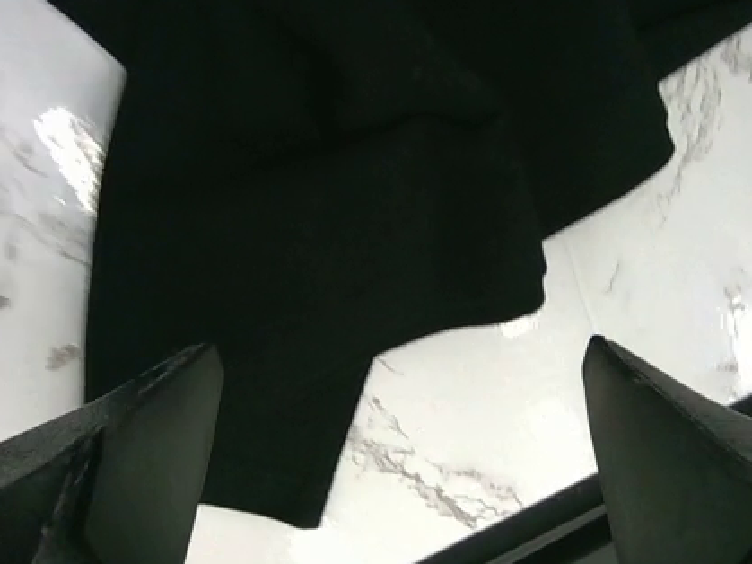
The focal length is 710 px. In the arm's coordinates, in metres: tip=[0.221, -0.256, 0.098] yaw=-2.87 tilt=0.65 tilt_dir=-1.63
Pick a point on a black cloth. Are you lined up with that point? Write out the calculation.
Black cloth: pixel (393, 51)
Where the gripper would land, going straight down: (345, 273)
Error right in the image ≈ 0.012 m
Error up in the image ≈ 0.065 m
Image right, in the arm's axes = (cos(yaw), sin(yaw)) = (cos(-2.87), sin(-2.87)) = (-0.963, -0.268)
Image up, in the arm's axes = (-sin(yaw), cos(yaw)) = (0.268, -0.963)
Move = error right × image right + error up × image up = 0.012 × (-0.963, -0.268) + 0.065 × (0.268, -0.963) = (0.006, -0.066) m
New position = tip + move = (0.221, -0.256) + (0.006, -0.066) = (0.227, -0.322) m
Distance to move = √(0.006² + (-0.066)²) = 0.066 m
Lined up (within 0.02 m)? 0.066 ≥ 0.02, so no
